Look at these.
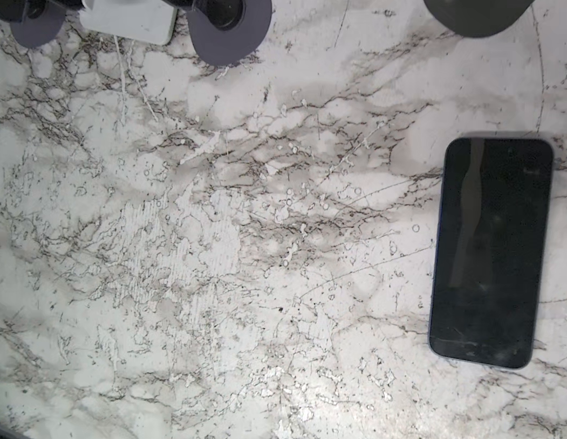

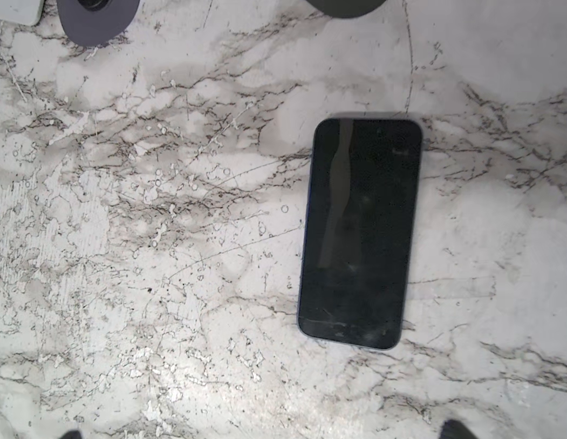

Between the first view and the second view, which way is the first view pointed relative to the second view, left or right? Left.
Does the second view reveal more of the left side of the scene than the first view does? No.
